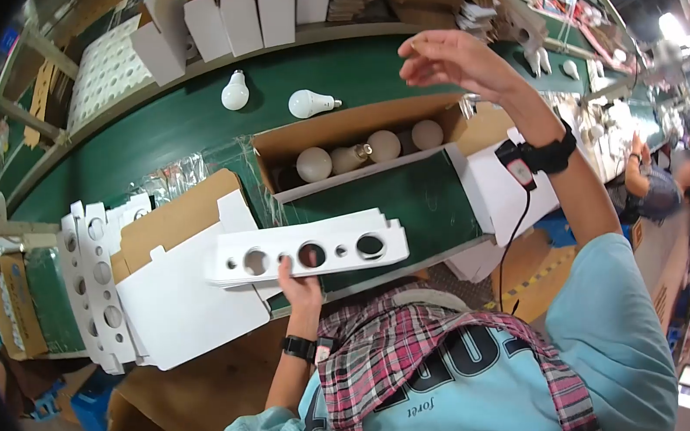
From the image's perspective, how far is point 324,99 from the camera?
0.566 meters

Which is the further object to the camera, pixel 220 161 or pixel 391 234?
pixel 220 161

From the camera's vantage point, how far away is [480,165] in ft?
1.836

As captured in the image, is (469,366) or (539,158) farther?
(539,158)

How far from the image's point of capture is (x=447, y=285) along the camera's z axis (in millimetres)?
1365

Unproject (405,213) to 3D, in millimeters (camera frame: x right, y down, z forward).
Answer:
(139, -4, 610)

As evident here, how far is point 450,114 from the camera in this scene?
0.472 metres

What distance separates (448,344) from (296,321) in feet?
0.955

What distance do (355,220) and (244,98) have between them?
14.76 inches

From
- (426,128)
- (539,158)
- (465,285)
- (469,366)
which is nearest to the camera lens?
(469,366)

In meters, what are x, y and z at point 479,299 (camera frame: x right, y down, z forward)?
(0.782, 0.493, 1.372)

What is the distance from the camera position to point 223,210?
53.7 cm

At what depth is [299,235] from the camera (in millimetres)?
526

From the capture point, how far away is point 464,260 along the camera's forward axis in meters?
1.266

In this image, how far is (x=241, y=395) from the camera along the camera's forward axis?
0.923 meters

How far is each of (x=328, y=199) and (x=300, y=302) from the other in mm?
238

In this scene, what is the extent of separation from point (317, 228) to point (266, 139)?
21.8 cm

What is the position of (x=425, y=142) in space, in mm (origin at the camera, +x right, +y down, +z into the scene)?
(159, -147, 503)

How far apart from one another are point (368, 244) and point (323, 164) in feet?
0.577

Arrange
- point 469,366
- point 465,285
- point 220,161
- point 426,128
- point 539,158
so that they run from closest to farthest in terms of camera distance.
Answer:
point 469,366, point 539,158, point 426,128, point 220,161, point 465,285

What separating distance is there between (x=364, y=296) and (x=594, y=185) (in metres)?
0.589

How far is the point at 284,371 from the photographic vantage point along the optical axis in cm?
37.9
